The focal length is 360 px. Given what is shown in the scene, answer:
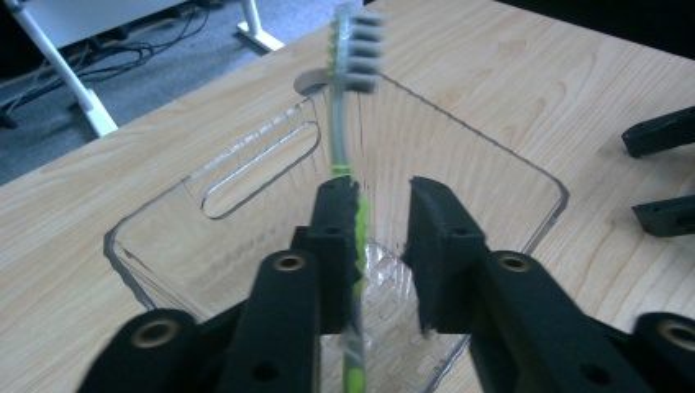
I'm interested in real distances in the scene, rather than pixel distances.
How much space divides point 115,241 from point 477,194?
0.402ft

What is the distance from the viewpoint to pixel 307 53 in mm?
376

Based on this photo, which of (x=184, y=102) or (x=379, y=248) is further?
(x=184, y=102)

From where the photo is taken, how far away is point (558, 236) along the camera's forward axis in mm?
218

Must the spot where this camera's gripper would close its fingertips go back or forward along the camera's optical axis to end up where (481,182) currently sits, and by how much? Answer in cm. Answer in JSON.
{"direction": "forward", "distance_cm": 2.0}

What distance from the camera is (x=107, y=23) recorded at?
122.0 centimetres

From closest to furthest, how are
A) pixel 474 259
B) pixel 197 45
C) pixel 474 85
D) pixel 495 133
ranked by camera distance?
1. pixel 474 259
2. pixel 495 133
3. pixel 474 85
4. pixel 197 45

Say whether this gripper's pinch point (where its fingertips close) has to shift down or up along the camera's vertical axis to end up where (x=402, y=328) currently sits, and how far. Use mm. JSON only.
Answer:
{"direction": "down", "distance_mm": 62}

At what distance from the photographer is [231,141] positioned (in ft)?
0.97

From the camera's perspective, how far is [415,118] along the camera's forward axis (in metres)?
0.14

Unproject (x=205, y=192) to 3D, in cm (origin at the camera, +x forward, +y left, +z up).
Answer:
(11.7, 4.7, 0.2)

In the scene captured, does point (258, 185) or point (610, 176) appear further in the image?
point (610, 176)

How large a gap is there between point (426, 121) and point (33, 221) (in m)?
0.29

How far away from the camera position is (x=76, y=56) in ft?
4.89

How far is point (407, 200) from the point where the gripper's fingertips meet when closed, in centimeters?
6.6

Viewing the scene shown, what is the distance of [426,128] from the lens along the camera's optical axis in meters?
0.14

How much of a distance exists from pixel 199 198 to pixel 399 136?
0.08 metres

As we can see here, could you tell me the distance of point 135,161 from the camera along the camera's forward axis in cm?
28.9

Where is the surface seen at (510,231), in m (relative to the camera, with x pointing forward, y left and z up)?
(0.135, -0.062, -0.013)

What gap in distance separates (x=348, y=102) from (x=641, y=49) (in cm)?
35.7

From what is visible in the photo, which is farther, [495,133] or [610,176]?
[495,133]

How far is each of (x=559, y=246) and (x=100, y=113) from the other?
1.47m

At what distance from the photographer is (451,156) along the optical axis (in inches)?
5.36

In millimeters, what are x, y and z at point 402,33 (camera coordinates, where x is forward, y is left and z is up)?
(389, -60, 179)

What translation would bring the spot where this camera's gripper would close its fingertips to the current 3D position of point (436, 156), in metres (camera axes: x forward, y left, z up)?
(0.029, -0.026, 0.024)

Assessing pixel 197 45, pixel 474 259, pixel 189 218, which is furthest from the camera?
pixel 197 45

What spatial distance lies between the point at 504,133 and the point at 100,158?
1.085 ft
